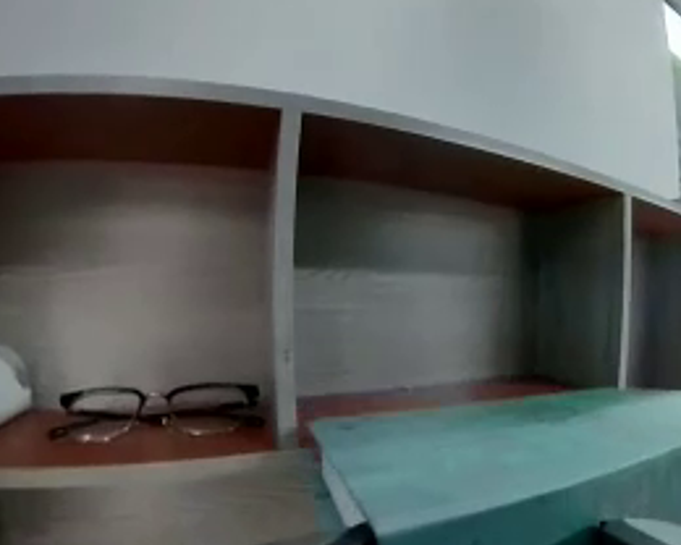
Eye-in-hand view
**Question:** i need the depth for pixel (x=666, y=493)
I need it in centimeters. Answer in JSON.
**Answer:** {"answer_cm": 7.3}

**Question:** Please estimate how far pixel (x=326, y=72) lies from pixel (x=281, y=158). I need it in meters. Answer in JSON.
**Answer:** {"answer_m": 0.188}

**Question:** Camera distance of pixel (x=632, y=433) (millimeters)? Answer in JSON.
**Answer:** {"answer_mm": 95}

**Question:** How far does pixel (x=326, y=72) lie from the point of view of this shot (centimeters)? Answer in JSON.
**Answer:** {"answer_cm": 38.0}

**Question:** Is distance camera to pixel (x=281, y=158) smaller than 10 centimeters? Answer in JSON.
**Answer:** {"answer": false}

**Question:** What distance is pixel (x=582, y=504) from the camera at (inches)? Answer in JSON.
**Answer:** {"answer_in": 2.9}

